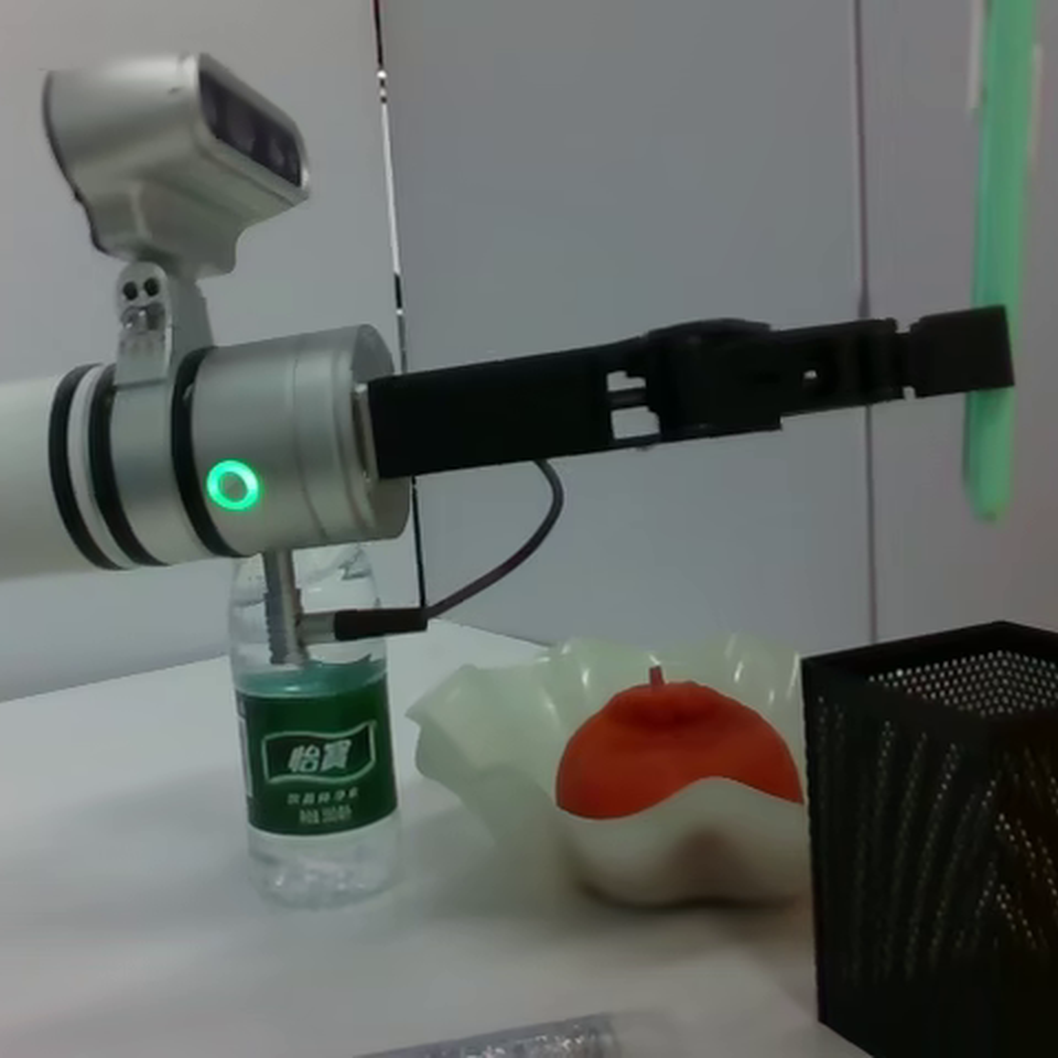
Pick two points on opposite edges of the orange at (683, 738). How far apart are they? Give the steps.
Physical size ≈ 7.6 cm
Endpoints: (566, 748), (777, 731)
Apparent size = sqrt((777 - 566)^2 + (748 - 731)^2) = 212 px
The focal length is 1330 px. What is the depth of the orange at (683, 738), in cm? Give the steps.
Depth = focal length * physical size / apparent size = 1330 * 7.6 / 212 = 47.7 cm
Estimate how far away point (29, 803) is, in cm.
66.3
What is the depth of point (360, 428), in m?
0.362
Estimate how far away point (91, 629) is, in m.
0.912
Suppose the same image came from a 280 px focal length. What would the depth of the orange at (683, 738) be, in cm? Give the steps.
Depth = focal length * physical size / apparent size = 280 * 7.6 / 212 = 10.0 cm
